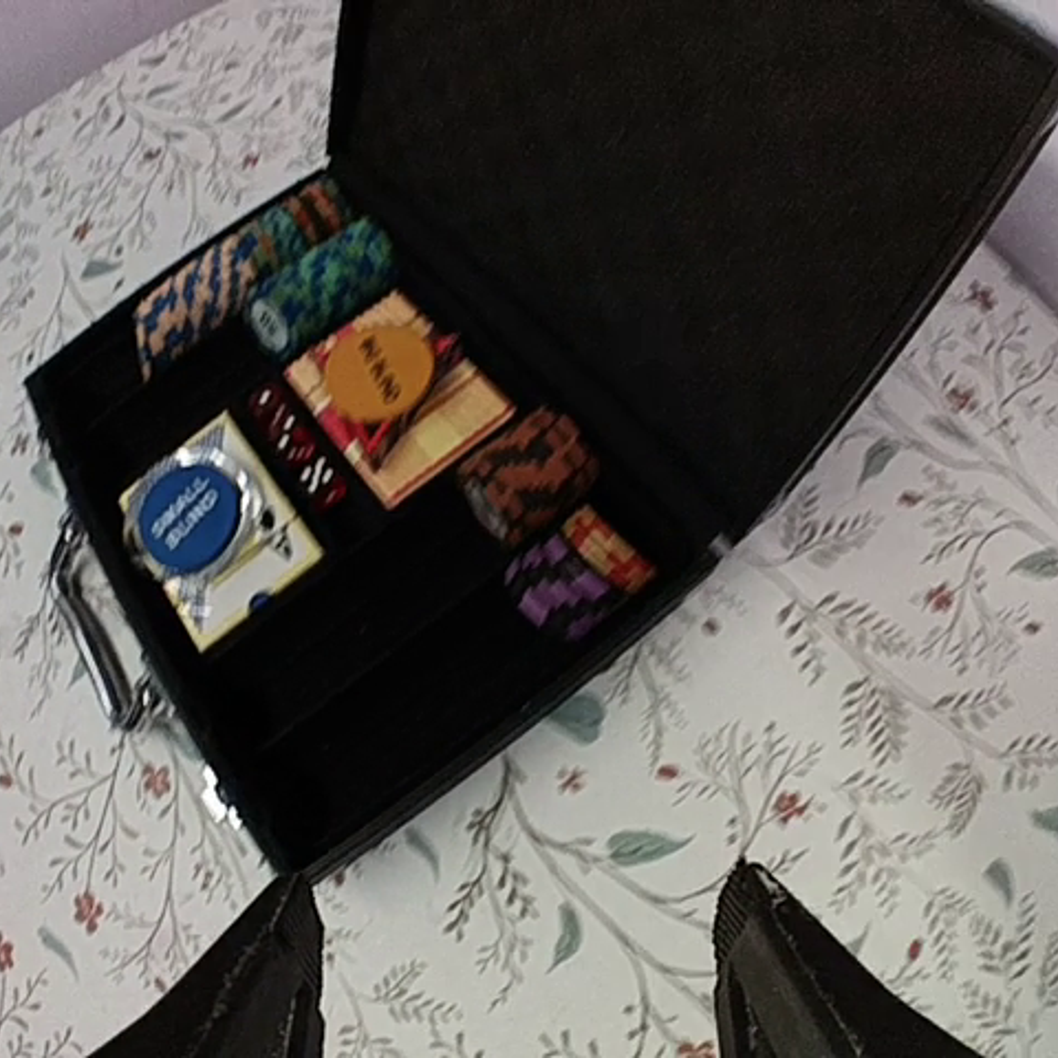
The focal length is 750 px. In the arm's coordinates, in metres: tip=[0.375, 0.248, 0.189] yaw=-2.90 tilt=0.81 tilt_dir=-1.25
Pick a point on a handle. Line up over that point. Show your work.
Handle: at (135, 706)
Spot straight below the gripper: (563, 840)
Error right in the picture: about -0.176 m
Error up in the picture: about 0.051 m
Picture right, in the arm's axes = (cos(yaw), sin(yaw)) = (cos(-2.90), sin(-2.90)) = (-0.971, -0.239)
Picture up, in the arm's axes = (-sin(yaw), cos(yaw)) = (0.239, -0.971)
Move = error right * picture right + error up * picture up = -0.176 * (-0.971, -0.239) + 0.051 * (0.239, -0.971) = (0.183, -0.007) m
New position = tip + move = (0.375, 0.248) + (0.183, -0.007) = (0.558, 0.241) m
Length of the move = sqrt(0.183^2 + (-0.007)^2) = 0.183 m
Lined up before moving (within 0.02 m)? 0.183 >= 0.02, so no
